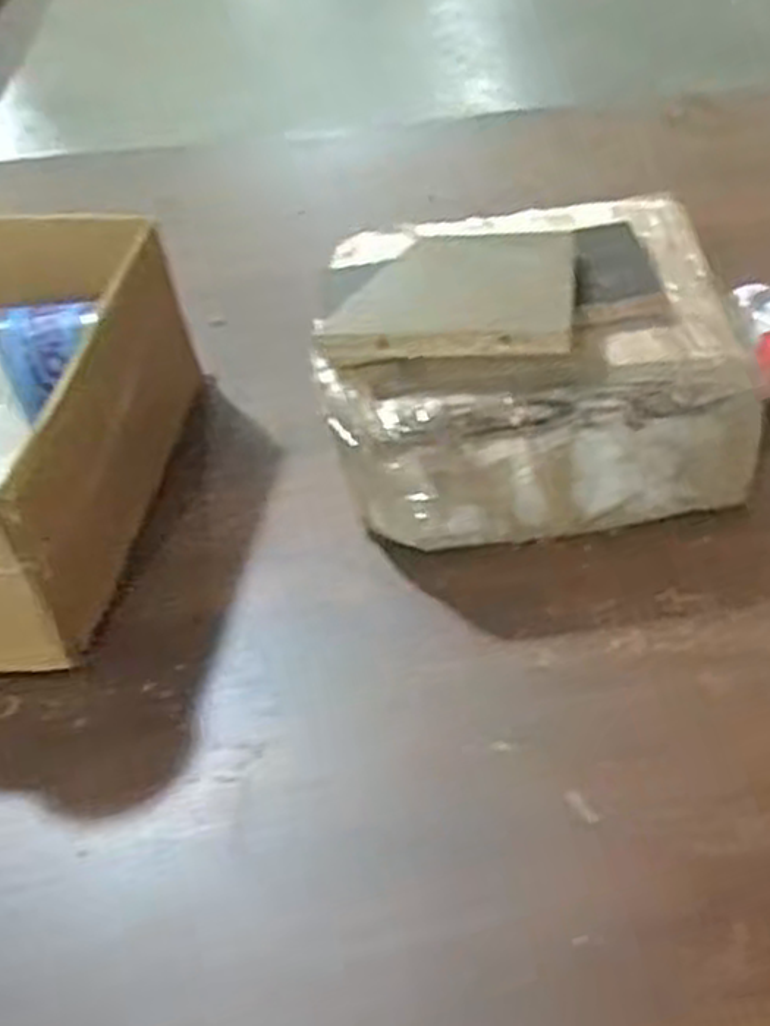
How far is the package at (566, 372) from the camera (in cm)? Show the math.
Edges: (312, 372), (759, 372)
True size ~ 25.9 cm
Size in the image = 759 - 312 = 447 px
Focal length ~ 1150 px
Distance from the camera = focal length * true size / size in the image = 1150 * 25.9 / 447 = 66.6 cm
